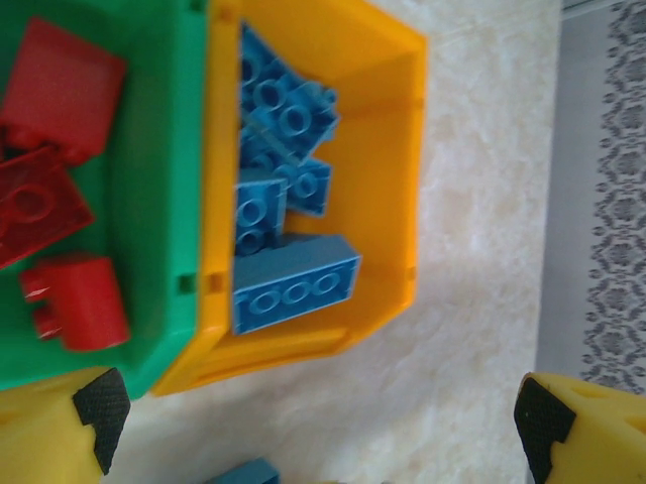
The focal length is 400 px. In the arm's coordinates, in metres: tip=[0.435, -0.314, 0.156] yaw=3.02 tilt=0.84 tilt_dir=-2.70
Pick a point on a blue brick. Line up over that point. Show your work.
Blue brick: pixel (290, 108)
Going straight down, the gripper lands at: (207, 340)
Error right in the image ≈ 0.055 m
Error up in the image ≈ 0.093 m
Image right, in the arm's axes = (cos(yaw), sin(yaw)) = (cos(3.02), sin(3.02)) = (-0.993, 0.121)
Image up, in the arm's axes = (-sin(yaw), cos(yaw)) = (-0.121, -0.993)
Move = error right * image right + error up * image up = 0.055 * (-0.993, 0.121) + 0.093 * (-0.121, -0.993) = (-0.066, -0.086) m
Target = tip + move = (0.435, -0.314) + (-0.066, -0.086) = (0.369, -0.400) m
Distance to move = sqrt((-0.066)^2 + (-0.086)^2) = 0.108 m
Lined up already (within 0.02 m)? 0.108 >= 0.02, so no
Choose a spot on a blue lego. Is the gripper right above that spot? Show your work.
Blue lego: pixel (299, 277)
Going straight down, the gripper lands at: (207, 340)
Error right in the image ≈ 0.058 m
Error up in the image ≈ 0.015 m
Image right, in the arm's axes = (cos(yaw), sin(yaw)) = (cos(3.02), sin(3.02)) = (-0.993, 0.121)
Image up, in the arm's axes = (-sin(yaw), cos(yaw)) = (-0.121, -0.993)
Move = error right * image right + error up * image up = 0.058 * (-0.993, 0.121) + 0.015 * (-0.121, -0.993) = (-0.059, -0.008) m
Target = tip + move = (0.435, -0.314) + (-0.059, -0.008) = (0.376, -0.322) m
Distance to move = sqrt((-0.059)^2 + (-0.008)^2) = 0.060 m
Lined up (within 0.02 m)? 0.060 >= 0.02, so no
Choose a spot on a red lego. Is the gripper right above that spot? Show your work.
Red lego: pixel (62, 96)
Going straight down, the gripper lands at: (207, 340)
Error right in the image ≈ -0.034 m
Error up in the image ≈ 0.085 m
Image right, in the arm's axes = (cos(yaw), sin(yaw)) = (cos(3.02), sin(3.02)) = (-0.993, 0.121)
Image up, in the arm's axes = (-sin(yaw), cos(yaw)) = (-0.121, -0.993)
Move = error right * image right + error up * image up = -0.034 * (-0.993, 0.121) + 0.085 * (-0.121, -0.993) = (0.023, -0.089) m
Target = tip + move = (0.435, -0.314) + (0.023, -0.089) = (0.458, -0.403) m
Distance to move = sqrt(0.023^2 + (-0.089)^2) = 0.092 m
Lined up (within 0.02 m)? 0.092 >= 0.02, so no
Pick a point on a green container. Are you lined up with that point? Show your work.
Green container: pixel (139, 189)
Going straight down, the gripper lands at: (207, 340)
Error right in the image ≈ -0.012 m
Error up in the image ≈ 0.052 m
Image right, in the arm's axes = (cos(yaw), sin(yaw)) = (cos(3.02), sin(3.02)) = (-0.993, 0.121)
Image up, in the arm's axes = (-sin(yaw), cos(yaw)) = (-0.121, -0.993)
Move = error right * image right + error up * image up = -0.012 * (-0.993, 0.121) + 0.052 * (-0.121, -0.993) = (0.006, -0.053) m
Target = tip + move = (0.435, -0.314) + (0.006, -0.053) = (0.441, -0.367) m
Distance to move = sqrt(0.006^2 + (-0.053)^2) = 0.053 m
Lined up (within 0.02 m)? 0.053 >= 0.02, so no
